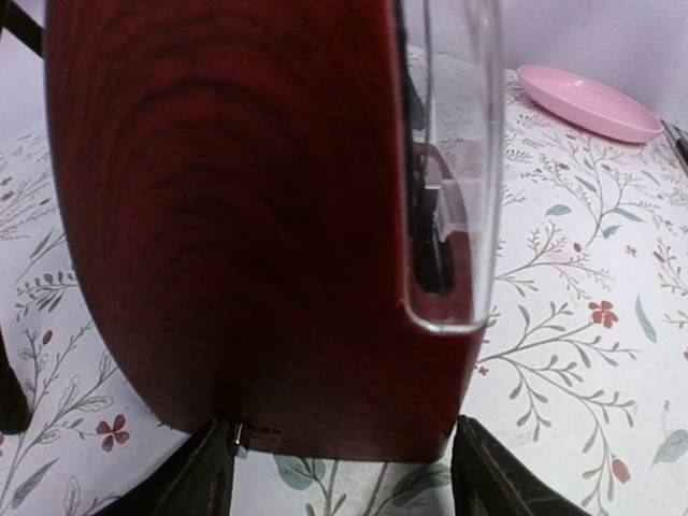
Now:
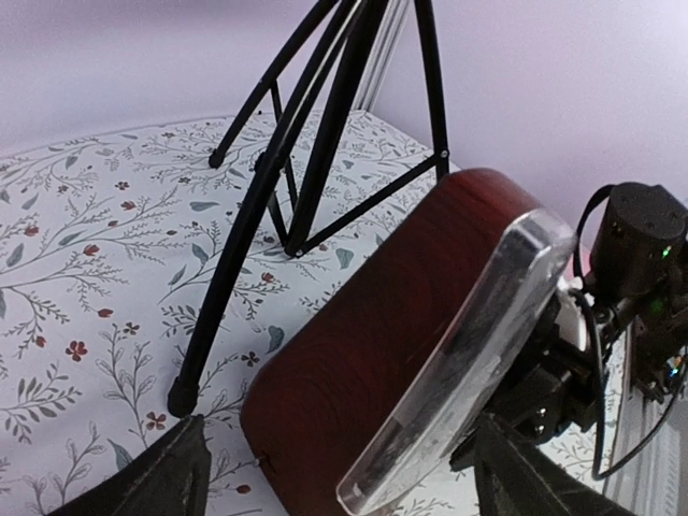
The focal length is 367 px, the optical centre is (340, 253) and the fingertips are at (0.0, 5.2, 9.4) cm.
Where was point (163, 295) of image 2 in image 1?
[23, 271]
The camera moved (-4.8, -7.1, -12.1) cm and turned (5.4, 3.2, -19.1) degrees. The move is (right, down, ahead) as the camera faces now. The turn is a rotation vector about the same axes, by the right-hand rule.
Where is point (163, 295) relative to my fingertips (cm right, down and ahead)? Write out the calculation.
Match in image 1: (23, 271)
Lens distortion: too large to triangulate
Depth by eye ~ 27.0 cm
Right of the camera ~ -14.2 cm
Down from the camera ~ 3.4 cm
From the fingertips = (right, down, depth) - fingertips = (-14.2, 3.4, 27.0) - (0.0, 5.2, 9.4) = (-14.2, -1.8, 17.6) cm
Between the fingers? no
